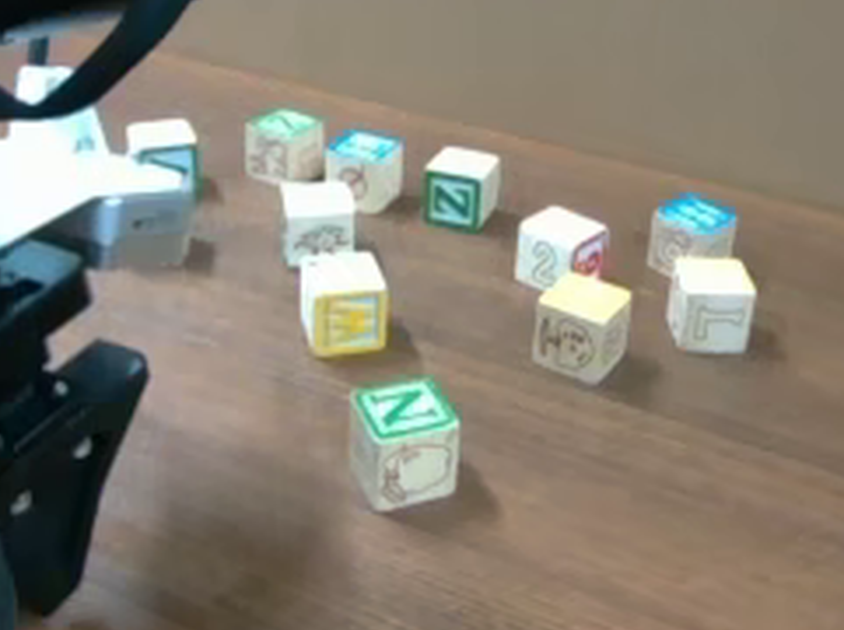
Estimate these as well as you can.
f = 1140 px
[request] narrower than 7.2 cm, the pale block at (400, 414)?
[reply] Yes.
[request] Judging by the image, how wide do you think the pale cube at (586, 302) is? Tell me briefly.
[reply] Best guess: 3.7 cm.
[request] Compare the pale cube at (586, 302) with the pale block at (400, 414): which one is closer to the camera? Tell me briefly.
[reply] The pale block.
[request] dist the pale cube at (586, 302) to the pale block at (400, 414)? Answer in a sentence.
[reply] They're about 10.7 cm apart.
